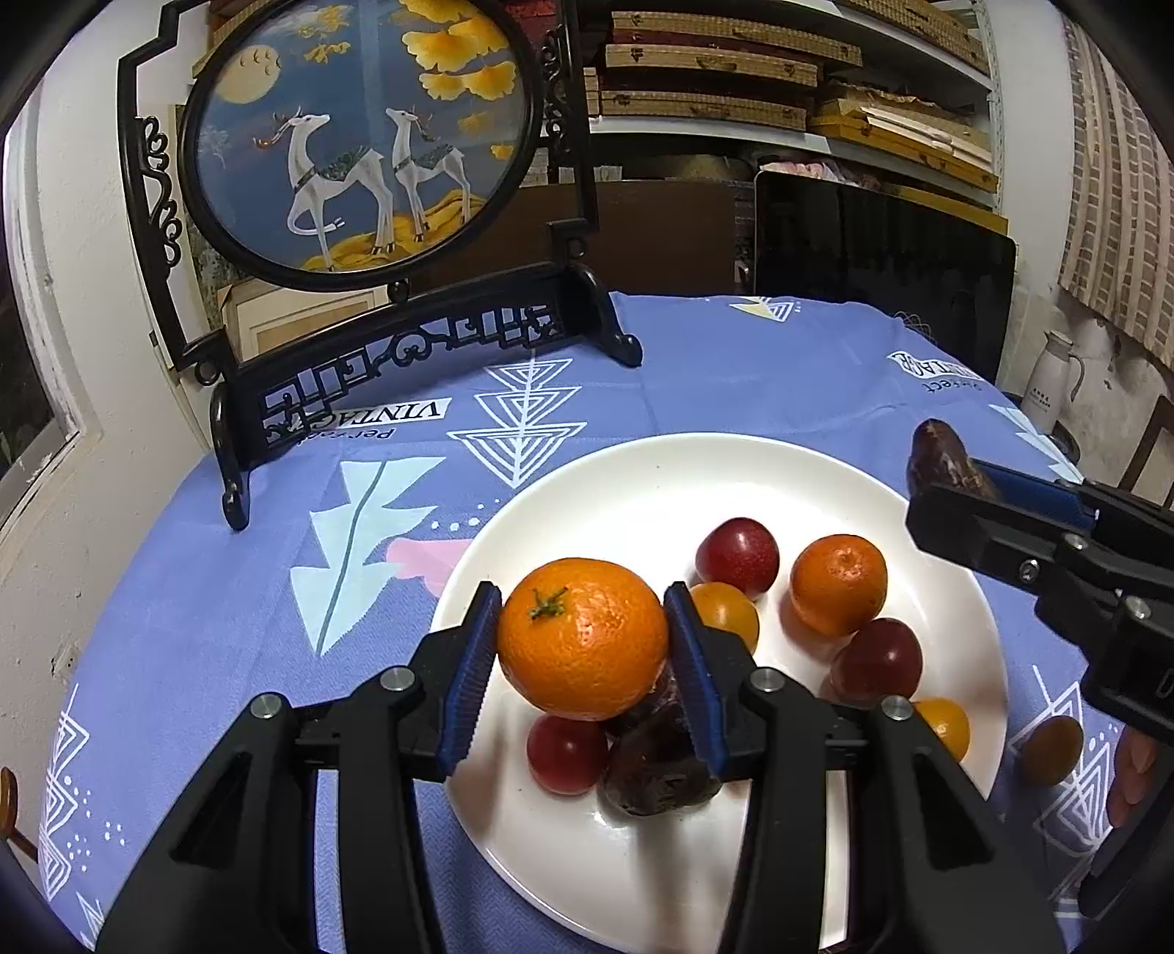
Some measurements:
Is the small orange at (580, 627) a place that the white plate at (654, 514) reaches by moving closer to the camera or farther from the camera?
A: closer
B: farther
A
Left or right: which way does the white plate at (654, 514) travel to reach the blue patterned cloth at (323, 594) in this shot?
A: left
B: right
A
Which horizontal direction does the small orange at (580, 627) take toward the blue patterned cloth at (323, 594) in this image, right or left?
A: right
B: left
B
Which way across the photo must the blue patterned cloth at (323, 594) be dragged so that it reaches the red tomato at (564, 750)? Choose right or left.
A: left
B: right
B
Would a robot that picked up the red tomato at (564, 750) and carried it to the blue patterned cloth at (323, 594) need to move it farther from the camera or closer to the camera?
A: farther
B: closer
A
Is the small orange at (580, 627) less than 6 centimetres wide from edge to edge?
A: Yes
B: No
A
